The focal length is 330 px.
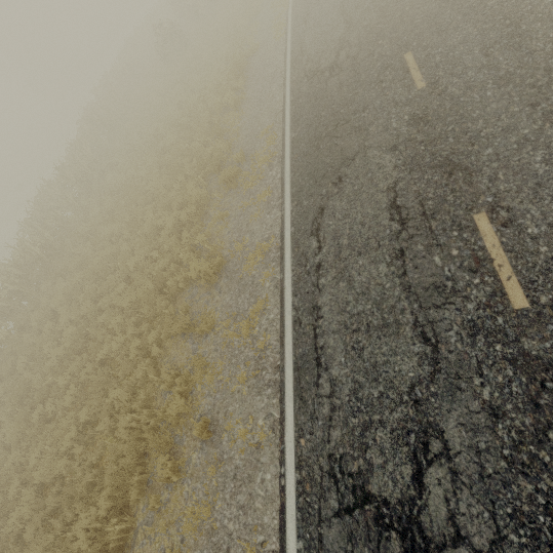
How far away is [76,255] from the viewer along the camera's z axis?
14.7 meters

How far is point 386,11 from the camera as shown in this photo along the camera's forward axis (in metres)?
10.5

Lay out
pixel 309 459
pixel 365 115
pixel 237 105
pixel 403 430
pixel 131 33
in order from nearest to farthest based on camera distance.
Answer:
1. pixel 403 430
2. pixel 309 459
3. pixel 365 115
4. pixel 237 105
5. pixel 131 33

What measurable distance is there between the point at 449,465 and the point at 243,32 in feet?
67.3

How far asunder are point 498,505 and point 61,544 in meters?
8.13

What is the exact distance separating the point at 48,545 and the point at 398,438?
7.85m

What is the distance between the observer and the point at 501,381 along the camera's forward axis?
4.35 meters

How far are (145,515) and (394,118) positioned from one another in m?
10.0

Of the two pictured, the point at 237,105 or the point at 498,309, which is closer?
the point at 498,309

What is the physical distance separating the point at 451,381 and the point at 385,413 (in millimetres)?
1019

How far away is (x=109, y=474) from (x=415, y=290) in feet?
24.5

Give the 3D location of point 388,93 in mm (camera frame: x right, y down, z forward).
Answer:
(2797, -4606, 8436)

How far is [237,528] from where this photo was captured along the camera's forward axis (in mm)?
5285

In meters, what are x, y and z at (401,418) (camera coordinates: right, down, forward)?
(1.74, 1.98, 4.72)

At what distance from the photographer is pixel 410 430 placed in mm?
4583

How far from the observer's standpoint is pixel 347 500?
4.57 m

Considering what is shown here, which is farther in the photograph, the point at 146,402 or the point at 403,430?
the point at 146,402

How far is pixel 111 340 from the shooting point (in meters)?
9.72

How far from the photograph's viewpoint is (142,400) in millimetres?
7664

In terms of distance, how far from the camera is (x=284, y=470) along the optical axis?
5248mm

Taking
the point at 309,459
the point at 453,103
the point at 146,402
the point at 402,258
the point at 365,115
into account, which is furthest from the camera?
the point at 365,115

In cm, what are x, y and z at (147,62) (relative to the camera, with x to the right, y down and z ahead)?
(-1114, -1843, 2758)
